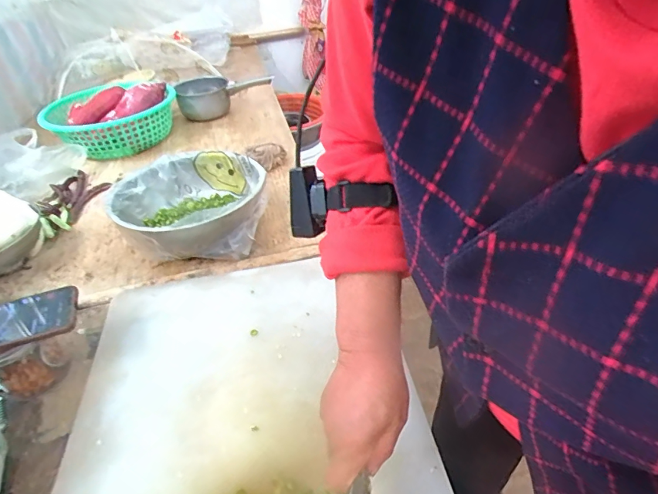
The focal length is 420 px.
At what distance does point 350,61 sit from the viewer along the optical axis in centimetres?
29.4

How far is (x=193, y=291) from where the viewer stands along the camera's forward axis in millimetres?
641

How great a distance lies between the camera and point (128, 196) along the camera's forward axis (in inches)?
29.04

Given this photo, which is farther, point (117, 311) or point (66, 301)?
point (117, 311)

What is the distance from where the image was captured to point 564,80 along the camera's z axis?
0.576 ft

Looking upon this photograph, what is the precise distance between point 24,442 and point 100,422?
0.307ft

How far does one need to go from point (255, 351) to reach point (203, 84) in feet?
3.027

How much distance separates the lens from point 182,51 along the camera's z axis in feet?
4.643

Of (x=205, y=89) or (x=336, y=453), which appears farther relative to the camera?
(x=205, y=89)

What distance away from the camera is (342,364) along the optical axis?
37.5cm

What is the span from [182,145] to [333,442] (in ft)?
3.360

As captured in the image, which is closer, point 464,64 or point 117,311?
point 464,64

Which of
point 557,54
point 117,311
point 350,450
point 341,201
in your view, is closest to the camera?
point 557,54

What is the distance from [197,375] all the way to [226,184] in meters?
0.440

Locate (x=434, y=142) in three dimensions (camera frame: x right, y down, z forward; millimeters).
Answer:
(58, -58, 231)

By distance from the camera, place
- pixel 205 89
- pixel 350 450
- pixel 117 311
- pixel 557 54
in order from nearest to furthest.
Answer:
1. pixel 557 54
2. pixel 350 450
3. pixel 117 311
4. pixel 205 89

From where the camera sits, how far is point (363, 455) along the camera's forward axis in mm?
333

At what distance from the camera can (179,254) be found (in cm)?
69.3

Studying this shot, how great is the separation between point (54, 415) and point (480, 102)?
1.898ft

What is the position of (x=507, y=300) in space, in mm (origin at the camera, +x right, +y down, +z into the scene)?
(87, 26, 204)

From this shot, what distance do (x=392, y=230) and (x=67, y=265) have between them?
26.14 inches

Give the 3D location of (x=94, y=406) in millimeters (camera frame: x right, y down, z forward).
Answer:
(-279, 189, 497)

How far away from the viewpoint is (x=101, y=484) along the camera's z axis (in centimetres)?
43.3
